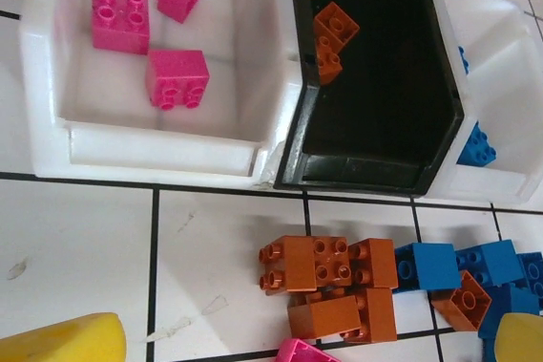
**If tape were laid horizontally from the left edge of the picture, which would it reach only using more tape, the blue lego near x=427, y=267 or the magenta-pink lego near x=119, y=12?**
the blue lego

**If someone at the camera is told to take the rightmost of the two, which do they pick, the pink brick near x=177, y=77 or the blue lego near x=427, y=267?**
the blue lego

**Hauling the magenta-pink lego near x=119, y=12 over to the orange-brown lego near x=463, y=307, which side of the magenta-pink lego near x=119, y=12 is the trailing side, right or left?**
left

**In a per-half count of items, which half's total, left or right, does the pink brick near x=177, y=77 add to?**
left

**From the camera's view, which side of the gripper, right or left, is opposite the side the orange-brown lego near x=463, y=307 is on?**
left

